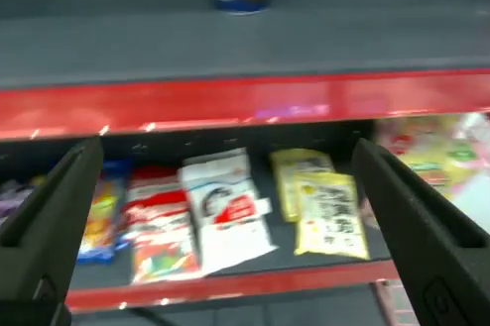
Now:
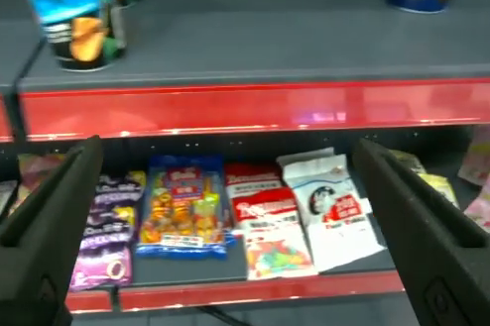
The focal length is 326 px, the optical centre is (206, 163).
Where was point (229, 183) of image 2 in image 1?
[133, 187]
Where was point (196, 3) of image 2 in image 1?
[20, 9]
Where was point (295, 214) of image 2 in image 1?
[185, 216]
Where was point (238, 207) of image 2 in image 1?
[131, 210]
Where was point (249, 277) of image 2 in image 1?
[133, 282]
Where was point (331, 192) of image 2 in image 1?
[227, 193]
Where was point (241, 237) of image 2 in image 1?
[131, 240]
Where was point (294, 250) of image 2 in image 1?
[181, 252]
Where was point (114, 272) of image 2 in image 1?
out of view
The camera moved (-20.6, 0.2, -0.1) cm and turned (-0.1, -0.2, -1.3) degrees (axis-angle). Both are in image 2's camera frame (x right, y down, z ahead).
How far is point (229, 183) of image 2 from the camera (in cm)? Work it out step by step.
Match in image 1: (133, 187)
Lens distortion: small
Without the rotation = (133, 187) rotated by (0.1, 0.2, 1.3) degrees = (134, 185)
Shift in x = 134 − 229 = -95 px
Pixels from centre = 134 − 206 = -72 px
Depth = (focal length × move right − pixels from centre × move ahead) ÷ shift = (326 × (-20.6) − (-72) × (-0.1)) ÷ (-95) = (-6715.6 − 7.2) ÷ (-95) = -6722.8 ÷ (-95) = 70.8 cm
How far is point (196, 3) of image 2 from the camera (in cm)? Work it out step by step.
Match in image 1: (20, 9)
Lens distortion: small
Without the rotation = (20, 9) rotated by (0.1, 0.2, 1.3) degrees = (25, 4)
Shift in x = 25 − 196 = -171 px
Pixels from centre = 25 − 206 = -181 px
Depth = (focal length × move right − pixels from centre × move ahead) ÷ shift = (326 × (-20.6) − (-181) × (-0.1)) ÷ (-171) = (-6715.6 − 18.1) ÷ (-171) = -6733.7 ÷ (-171) = 39.4 cm
